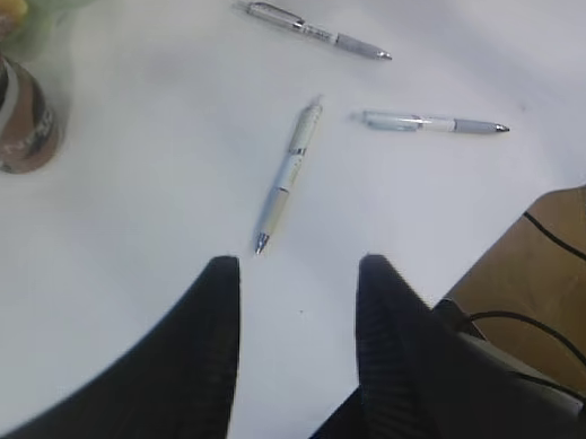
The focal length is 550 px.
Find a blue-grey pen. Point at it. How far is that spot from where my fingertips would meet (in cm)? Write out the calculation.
Where the fingertips would meet: pixel (300, 296), depth ≈ 12.0 cm
Blue-grey pen: pixel (262, 10), depth ≈ 49.6 cm
Forward = object depth - fingertip depth = 49.6 - 12.0 = 37.6 cm
Right of the fingertips ≈ -2.7 cm
Down from the fingertips ≈ -15.6 cm
Straight-line distance = sqrt(forward^2 + right^2 + down^2) = sqrt(37.6^2 + (-2.7)^2 + (-15.6)^2) = 40.8 cm
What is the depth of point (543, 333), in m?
1.264
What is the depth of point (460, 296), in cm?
124.9
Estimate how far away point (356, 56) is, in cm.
50.7
